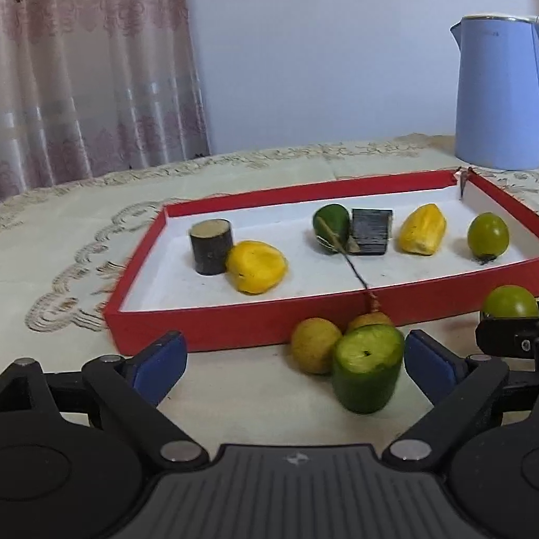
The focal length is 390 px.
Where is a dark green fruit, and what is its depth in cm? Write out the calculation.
Location: (330, 225)
Opposite edges: (313, 229), (349, 229)
Span in pixels = 349 - 313 = 36 px
True span ~ 3.0 cm
Distance from the camera = focal length * true span / span in pixels = 390 * 3.0 / 36 = 32.5 cm
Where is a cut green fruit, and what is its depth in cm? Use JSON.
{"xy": [367, 373], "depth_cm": 16.4}
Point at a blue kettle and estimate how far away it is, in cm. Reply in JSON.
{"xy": [503, 93], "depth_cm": 48.0}
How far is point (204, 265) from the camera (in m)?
0.30
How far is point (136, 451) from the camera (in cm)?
6.4
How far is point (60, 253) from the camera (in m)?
0.39
